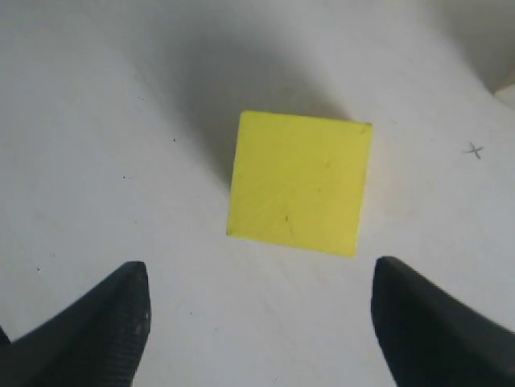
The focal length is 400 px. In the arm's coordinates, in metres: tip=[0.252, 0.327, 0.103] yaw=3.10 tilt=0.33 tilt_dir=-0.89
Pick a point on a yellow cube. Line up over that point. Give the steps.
Yellow cube: at (296, 182)
Where the gripper would land: (287, 240)
Offset right in the image ≈ 0.003 m
Offset up in the image ≈ 0.026 m
Image right, in the arm's axes = (cos(yaw), sin(yaw)) = (cos(3.10), sin(3.10)) = (-0.999, 0.042)
Image up, in the arm's axes = (-sin(yaw), cos(yaw)) = (-0.042, -0.999)
Move = offset right × image right + offset up × image up = 0.003 × (-0.999, 0.042) + 0.026 × (-0.042, -0.999) = (-0.004, -0.026) m
New position = tip + move = (0.252, 0.327) + (-0.004, -0.026) = (0.248, 0.301) m
Length of the move = √((-0.004)² + (-0.026)²) = 0.026 m
Lined up to begin with (within 0.02 m)? 0.026 ≥ 0.02, so no
